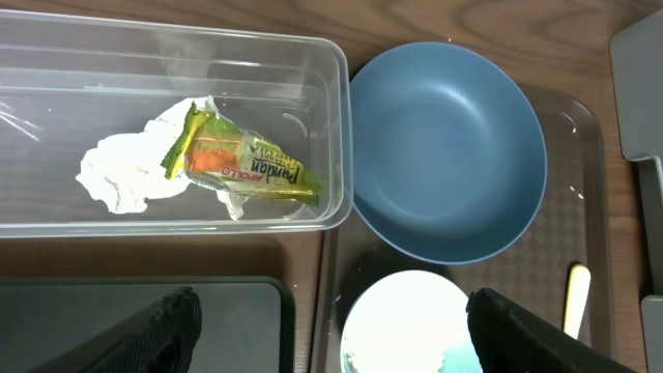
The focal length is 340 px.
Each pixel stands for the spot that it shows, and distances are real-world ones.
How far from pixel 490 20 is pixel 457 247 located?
0.900 feet

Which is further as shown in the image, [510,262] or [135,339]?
[510,262]

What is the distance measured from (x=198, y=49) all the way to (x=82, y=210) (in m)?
0.168

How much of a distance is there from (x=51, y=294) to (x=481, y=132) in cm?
41.7

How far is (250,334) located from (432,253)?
17.1cm

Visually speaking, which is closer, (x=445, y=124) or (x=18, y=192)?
(x=18, y=192)

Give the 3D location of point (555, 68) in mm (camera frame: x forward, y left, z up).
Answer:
(395, -263, 141)

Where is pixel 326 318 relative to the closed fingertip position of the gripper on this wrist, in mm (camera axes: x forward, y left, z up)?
(204, 6, -83)

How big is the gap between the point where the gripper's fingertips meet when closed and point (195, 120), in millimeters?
183

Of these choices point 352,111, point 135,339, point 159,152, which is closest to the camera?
point 135,339

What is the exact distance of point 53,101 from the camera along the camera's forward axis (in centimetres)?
29.0

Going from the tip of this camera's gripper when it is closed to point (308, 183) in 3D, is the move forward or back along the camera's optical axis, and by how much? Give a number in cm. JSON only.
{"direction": "forward", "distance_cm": 19.9}

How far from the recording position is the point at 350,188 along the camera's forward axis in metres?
0.216

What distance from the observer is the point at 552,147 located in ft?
1.226

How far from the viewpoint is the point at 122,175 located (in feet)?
0.843

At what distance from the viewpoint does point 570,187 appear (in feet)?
1.208

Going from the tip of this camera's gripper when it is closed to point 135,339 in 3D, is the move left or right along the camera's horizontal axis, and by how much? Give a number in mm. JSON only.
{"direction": "left", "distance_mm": 39}

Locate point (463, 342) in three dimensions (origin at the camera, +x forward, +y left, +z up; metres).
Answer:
(0.286, -0.111, -0.133)

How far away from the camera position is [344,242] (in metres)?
0.314

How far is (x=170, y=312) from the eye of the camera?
80 mm

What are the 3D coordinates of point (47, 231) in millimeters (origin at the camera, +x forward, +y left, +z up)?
(184, 159, -24)

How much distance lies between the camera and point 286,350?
0.287 m

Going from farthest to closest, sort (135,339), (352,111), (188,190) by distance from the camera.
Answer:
(352,111)
(188,190)
(135,339)

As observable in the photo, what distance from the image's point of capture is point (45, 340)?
25.8 cm

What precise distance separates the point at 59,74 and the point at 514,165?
425 millimetres

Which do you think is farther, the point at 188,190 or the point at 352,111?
the point at 352,111

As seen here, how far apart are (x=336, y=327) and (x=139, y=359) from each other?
0.826ft
